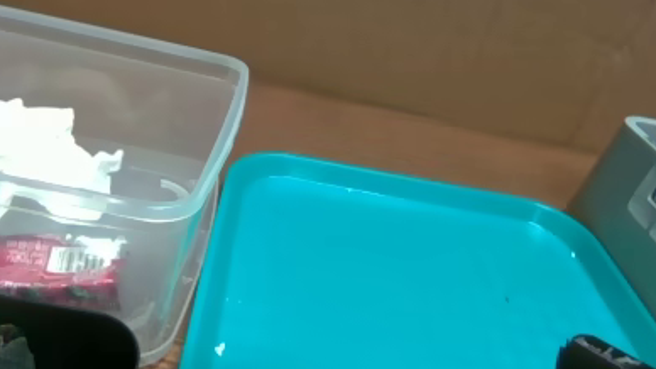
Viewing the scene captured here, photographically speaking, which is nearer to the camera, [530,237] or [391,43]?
[530,237]

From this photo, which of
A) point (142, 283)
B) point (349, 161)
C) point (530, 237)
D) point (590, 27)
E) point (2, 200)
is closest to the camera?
point (2, 200)

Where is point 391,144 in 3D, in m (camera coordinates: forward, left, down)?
(0.557, -0.063, -0.040)

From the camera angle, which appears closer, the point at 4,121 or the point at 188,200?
the point at 188,200

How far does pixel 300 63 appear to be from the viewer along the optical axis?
24.00 inches

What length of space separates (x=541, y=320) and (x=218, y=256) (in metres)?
0.22

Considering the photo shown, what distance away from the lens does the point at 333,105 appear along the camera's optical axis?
23.81 inches

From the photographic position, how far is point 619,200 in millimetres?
449

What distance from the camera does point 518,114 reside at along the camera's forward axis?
0.64 meters

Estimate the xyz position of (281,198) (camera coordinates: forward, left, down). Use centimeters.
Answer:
(42.5, 3.6, 1.1)

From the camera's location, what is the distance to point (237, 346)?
299 mm

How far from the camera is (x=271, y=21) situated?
58.3 centimetres

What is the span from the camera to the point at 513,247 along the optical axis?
443mm

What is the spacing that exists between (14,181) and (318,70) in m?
0.44

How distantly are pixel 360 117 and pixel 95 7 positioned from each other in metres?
0.31

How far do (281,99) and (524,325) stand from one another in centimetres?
33.7

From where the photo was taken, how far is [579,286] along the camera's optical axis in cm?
42.1

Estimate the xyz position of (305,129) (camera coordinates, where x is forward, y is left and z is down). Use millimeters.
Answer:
(542, 23, -55)

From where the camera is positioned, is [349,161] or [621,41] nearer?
[349,161]

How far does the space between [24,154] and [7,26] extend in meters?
0.10

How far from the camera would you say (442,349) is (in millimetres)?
334

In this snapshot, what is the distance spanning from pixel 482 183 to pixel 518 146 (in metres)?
0.12

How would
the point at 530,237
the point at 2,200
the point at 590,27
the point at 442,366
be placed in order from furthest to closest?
the point at 590,27, the point at 530,237, the point at 442,366, the point at 2,200
